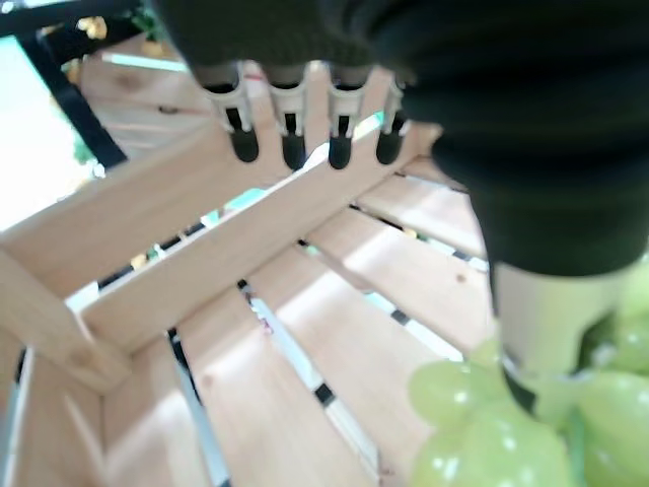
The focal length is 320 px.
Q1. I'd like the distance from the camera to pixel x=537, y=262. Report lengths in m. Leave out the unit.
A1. 0.063

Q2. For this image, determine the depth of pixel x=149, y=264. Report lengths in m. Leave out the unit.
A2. 0.256

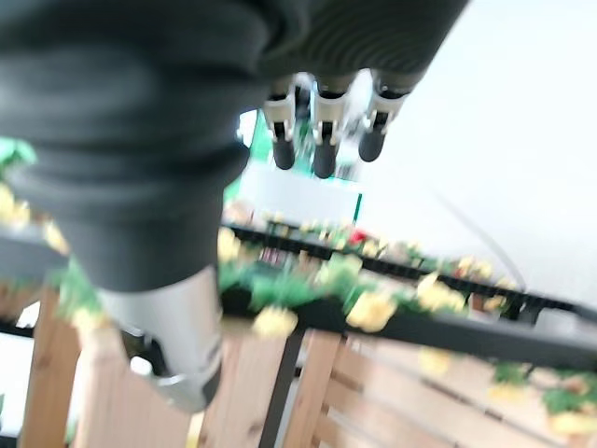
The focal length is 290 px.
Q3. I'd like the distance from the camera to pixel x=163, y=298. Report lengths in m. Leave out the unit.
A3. 0.072

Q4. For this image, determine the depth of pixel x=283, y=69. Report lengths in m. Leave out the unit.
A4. 0.076

